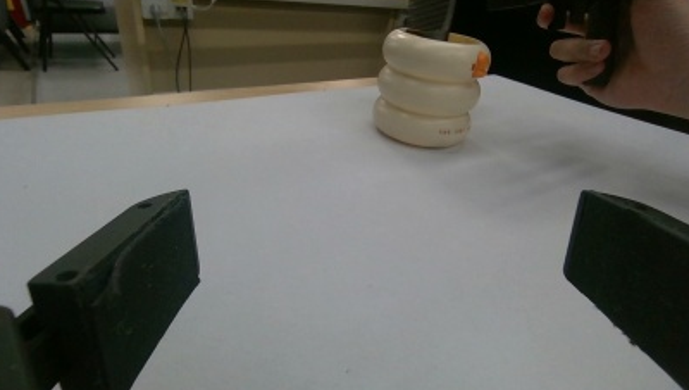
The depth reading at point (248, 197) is 26.2 cm.
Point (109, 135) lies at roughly 31.6 cm from the camera.
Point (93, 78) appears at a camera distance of 252.7 cm.
